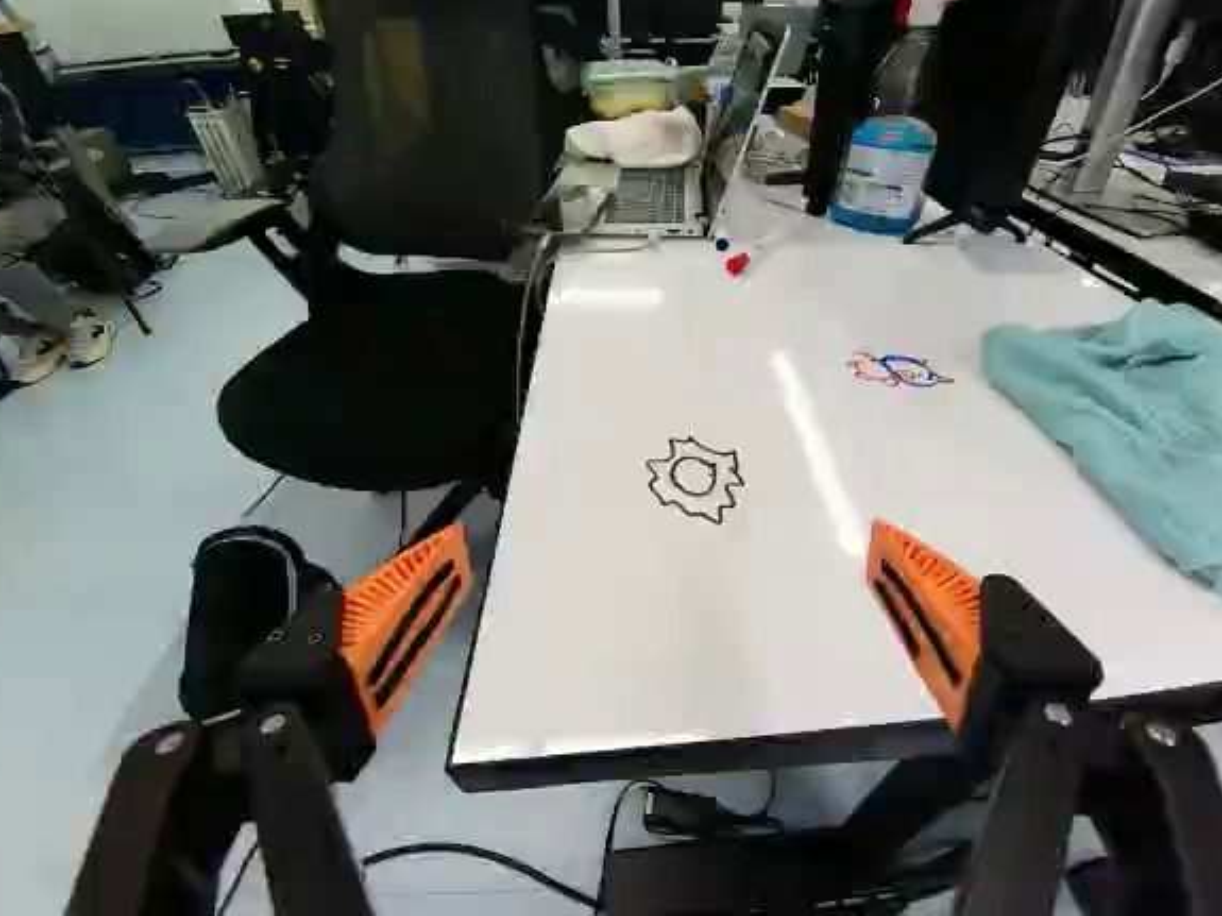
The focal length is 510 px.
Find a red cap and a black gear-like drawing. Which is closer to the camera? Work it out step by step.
Red cap: pixel (738, 264), depth: about 55.4 cm
Black gear-like drawing: pixel (696, 477), depth: about 32.0 cm
Comparison: 32.0 < 55.4
Closer to the camera: black gear-like drawing
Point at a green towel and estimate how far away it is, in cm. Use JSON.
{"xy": [1169, 438], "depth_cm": 32.0}
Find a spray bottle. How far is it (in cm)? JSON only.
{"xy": [887, 175], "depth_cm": 61.4}
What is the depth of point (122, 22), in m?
3.143
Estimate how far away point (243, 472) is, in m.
1.382
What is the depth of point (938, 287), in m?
0.535
